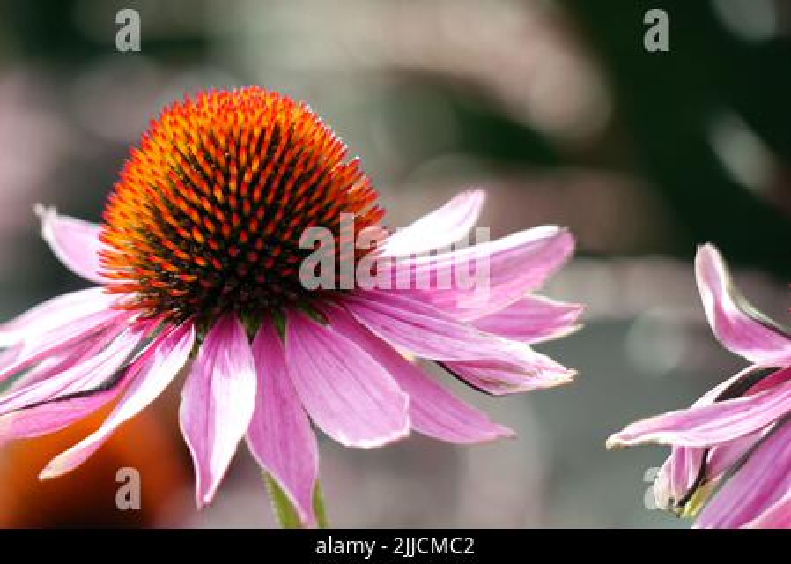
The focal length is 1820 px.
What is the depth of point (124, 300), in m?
0.246
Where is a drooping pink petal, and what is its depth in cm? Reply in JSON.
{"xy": [455, 344], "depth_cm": 21.7}
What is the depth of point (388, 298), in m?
0.238
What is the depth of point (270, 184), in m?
0.241
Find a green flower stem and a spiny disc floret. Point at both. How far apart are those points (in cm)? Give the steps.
Green flower stem: at (289, 508), depth ≈ 20.5 cm
Spiny disc floret: at (226, 207), depth ≈ 24.0 cm
Offset across the image ≈ 3.7 cm
Depth offset = 24.0 − 20.5 = 3.5 cm
Straight-line distance = √(offset across the image² + depth offset²) = √(3.7² + 3.5²) = 5.1 cm
